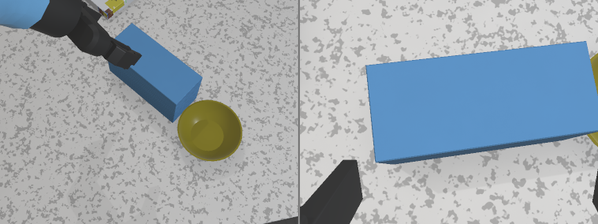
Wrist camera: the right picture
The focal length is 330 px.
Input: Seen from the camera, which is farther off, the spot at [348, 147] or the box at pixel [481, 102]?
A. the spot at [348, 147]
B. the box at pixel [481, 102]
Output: A. the spot at [348, 147]
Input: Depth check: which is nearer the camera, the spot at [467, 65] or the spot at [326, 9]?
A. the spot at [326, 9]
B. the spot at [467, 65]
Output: B. the spot at [467, 65]
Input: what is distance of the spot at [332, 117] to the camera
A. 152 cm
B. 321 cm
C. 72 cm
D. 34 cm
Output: D. 34 cm
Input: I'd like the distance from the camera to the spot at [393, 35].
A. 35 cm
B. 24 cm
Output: A. 35 cm
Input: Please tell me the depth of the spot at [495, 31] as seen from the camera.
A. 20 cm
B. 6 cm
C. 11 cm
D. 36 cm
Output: D. 36 cm
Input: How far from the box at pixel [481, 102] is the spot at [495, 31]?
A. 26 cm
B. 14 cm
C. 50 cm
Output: B. 14 cm
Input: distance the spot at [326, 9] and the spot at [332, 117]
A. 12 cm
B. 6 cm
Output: A. 12 cm
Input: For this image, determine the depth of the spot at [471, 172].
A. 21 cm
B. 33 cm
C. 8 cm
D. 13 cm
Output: B. 33 cm
